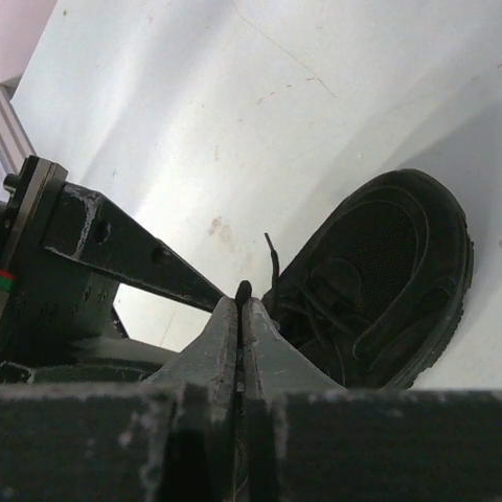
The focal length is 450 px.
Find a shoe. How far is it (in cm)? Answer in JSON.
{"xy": [363, 300], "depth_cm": 24.4}
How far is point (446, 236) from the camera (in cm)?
23.6
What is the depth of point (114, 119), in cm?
48.5
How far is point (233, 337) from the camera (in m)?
0.106
